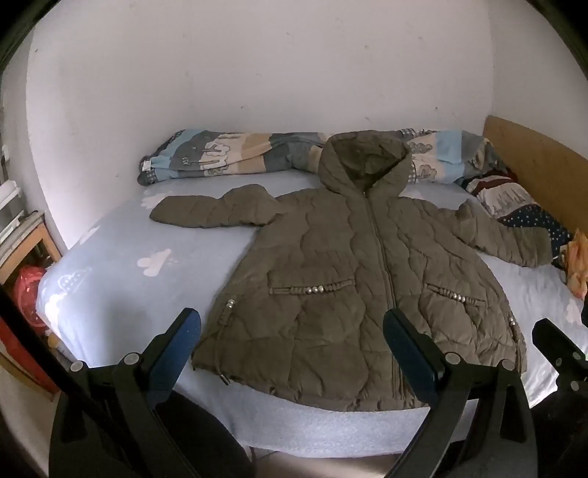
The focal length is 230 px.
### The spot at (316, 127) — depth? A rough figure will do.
Approximately 118 centimeters

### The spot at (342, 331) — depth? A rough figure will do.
Approximately 28 centimeters

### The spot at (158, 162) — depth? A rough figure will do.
Approximately 84 centimeters

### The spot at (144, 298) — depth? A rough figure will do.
Approximately 36 centimeters

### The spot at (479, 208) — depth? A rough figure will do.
Approximately 49 centimeters

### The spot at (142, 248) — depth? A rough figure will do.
Approximately 49 centimeters

